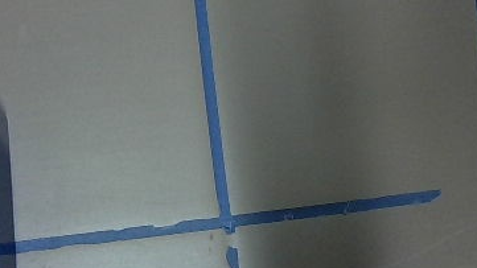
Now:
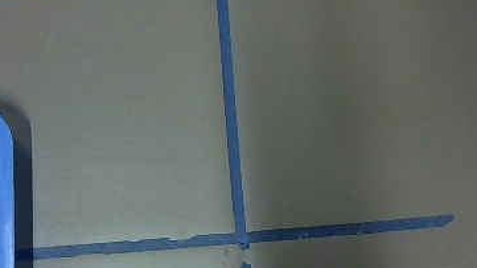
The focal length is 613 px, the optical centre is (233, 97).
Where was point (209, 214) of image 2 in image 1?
[192, 199]
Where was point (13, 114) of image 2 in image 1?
out of view
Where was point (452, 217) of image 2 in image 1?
[439, 192]
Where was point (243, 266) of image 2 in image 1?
[229, 250]
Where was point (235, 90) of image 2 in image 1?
[215, 72]
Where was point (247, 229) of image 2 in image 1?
[232, 212]
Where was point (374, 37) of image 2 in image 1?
[355, 12]
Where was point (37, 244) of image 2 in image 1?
[19, 238]
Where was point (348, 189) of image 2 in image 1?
[333, 168]
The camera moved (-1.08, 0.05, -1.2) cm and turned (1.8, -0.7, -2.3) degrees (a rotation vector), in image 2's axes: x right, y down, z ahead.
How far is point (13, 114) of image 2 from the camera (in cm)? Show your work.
Match in image 1: out of view, so can't triangulate
Depth ≈ 54.3 cm
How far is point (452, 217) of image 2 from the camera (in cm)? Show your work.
Match in image 1: (439, 192)
Lens distortion: small
With the camera's turn undone = (439, 192) rotated by (-1.8, 0.7, 2.3) degrees = (444, 221)
Shift in x = 444 - 452 = -8 px, too small to triangulate
Depth ≈ 53.7 cm
